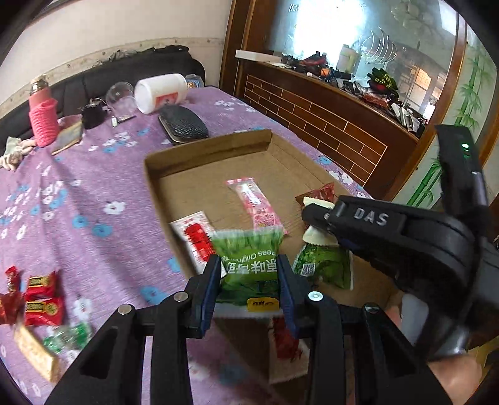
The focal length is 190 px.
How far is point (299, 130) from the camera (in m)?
0.910
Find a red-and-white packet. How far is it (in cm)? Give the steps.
Position in the image: (257, 206)
Edges: (245, 208), (265, 196)
Apparent size = √((265 - 245)² + (208 - 196)²) = 23 px
Real size ≈ 2.6 cm
Depth = focal length × real size / apparent size = 190 × 2.6 / 23 = 21.5 cm
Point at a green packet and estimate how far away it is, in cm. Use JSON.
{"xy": [248, 253], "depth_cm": 11.7}
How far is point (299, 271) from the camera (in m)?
0.161
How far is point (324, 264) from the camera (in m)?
0.156
